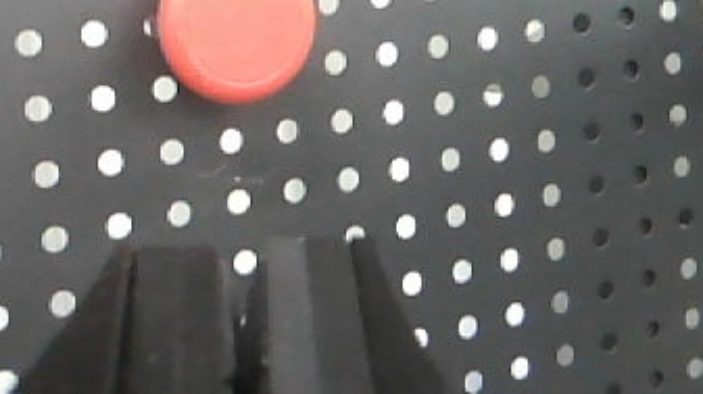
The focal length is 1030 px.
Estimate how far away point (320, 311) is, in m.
0.097
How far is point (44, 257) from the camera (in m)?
0.247
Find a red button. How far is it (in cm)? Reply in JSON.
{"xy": [236, 21], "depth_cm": 24.1}
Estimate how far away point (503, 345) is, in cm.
29.7
